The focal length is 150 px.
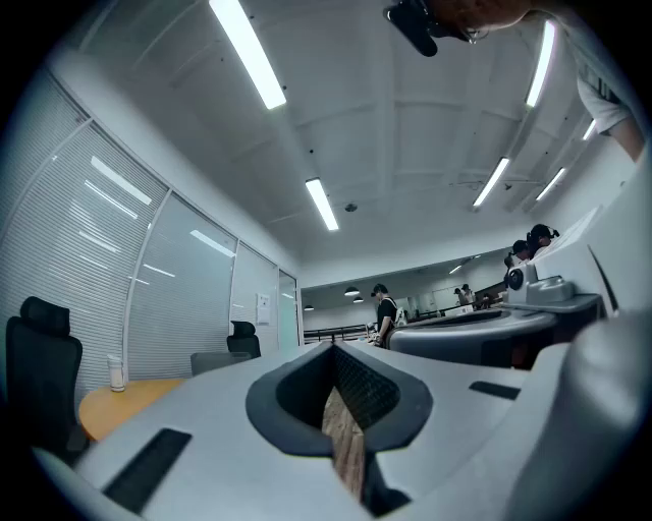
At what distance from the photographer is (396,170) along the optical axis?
8.508 ft

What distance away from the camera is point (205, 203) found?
1.472 m

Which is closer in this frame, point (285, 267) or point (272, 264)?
point (272, 264)

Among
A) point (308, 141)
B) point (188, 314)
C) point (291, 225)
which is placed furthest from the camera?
point (291, 225)

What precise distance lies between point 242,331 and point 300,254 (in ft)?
9.731

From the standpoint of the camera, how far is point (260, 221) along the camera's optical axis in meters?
2.614

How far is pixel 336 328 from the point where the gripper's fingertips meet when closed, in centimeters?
489.7

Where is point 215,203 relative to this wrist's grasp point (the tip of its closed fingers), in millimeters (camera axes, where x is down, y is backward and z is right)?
(-812, -1518, -1443)

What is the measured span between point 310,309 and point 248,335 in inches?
142.14

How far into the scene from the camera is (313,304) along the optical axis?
197.11 inches

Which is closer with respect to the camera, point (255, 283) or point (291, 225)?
point (255, 283)

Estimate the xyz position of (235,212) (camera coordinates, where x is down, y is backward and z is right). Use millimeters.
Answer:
(-742, -2005, -1360)

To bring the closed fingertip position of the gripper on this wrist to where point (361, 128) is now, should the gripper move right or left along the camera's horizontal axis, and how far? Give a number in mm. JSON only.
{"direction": "right", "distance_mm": 494}

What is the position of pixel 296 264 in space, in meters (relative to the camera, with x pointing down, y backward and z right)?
(0.042, -3.913, -0.810)

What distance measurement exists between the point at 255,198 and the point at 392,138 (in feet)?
8.554

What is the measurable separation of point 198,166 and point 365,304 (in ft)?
16.076

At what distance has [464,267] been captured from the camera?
14.643 ft

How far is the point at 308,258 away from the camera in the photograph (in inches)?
160.67

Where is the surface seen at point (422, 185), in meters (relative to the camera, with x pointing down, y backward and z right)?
(-1.725, -2.922, 2.100)

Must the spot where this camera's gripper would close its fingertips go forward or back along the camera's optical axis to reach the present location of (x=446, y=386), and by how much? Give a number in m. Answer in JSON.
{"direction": "back", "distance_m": 0.062}

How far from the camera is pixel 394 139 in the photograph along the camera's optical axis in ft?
6.688

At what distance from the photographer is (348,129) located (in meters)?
1.902

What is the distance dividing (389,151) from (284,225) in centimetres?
272.4

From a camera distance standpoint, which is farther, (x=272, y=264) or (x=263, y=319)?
(x=272, y=264)

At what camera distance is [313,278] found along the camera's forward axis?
150.91 inches

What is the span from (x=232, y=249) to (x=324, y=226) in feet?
8.127

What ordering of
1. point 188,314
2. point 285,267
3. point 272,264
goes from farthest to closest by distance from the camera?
point 285,267 → point 272,264 → point 188,314
